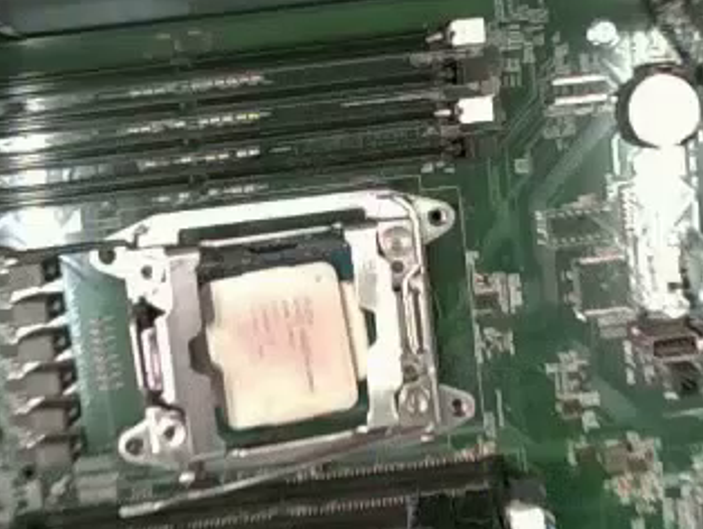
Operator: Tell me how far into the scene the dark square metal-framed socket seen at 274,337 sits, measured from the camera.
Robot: 25.2 centimetres.
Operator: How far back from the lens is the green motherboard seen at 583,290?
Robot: 25.9 centimetres.
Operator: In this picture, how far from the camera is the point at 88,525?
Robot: 27.1 centimetres.
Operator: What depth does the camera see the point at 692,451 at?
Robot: 26.5 centimetres.
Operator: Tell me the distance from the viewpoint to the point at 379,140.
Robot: 24.8 centimetres.
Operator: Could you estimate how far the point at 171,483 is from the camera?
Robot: 26.7 centimetres.
